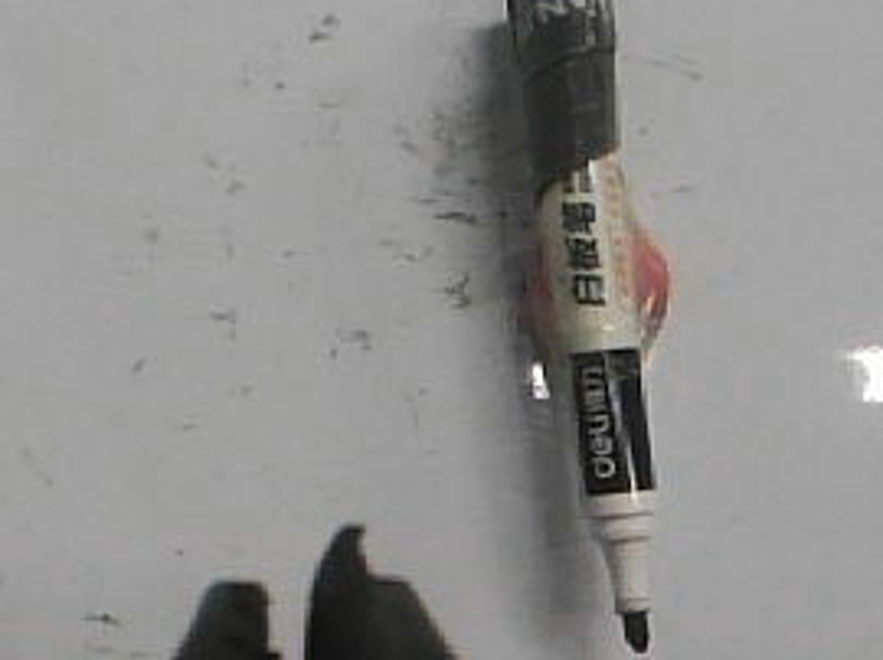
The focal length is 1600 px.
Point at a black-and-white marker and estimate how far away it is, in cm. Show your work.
Position in the image: (593, 325)
Endpoints: (524, 306), (668, 297)
Size in pixels = √((668 - 524)² + (306 - 297)²) = 144 px
Actual size ≈ 2.9 cm
Depth = focal length · actual size / size in pixels = 1600 · 2.9 / 144 = 32.2 cm
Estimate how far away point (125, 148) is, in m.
0.351
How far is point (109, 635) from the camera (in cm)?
34.3
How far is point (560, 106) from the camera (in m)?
0.318
